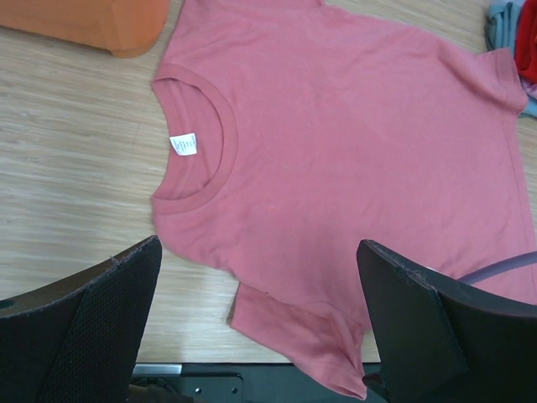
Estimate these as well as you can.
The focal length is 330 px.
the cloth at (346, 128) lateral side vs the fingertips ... right
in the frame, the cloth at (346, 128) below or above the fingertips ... above
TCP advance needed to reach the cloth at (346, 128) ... 0.322 meters
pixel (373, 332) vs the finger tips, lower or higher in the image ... lower
